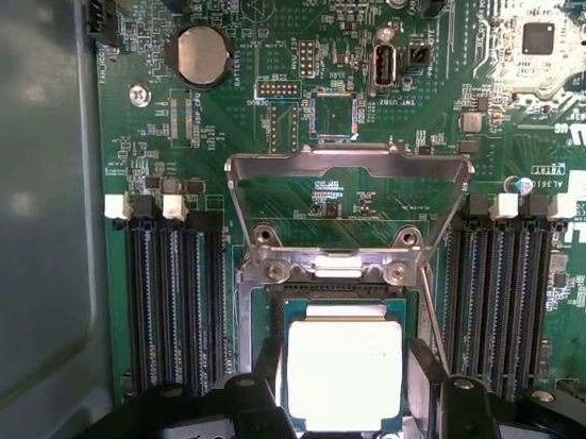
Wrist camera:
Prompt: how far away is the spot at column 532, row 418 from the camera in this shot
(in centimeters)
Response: 9.3 cm

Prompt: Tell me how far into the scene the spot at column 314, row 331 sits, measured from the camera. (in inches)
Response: 5.5 in

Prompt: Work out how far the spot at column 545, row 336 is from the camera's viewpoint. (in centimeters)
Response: 16.1 cm

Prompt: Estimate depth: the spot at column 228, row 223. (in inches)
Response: 6.4 in

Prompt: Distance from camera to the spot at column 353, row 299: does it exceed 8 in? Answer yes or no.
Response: No

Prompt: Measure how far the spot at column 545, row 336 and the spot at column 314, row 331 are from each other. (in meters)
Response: 0.096 m

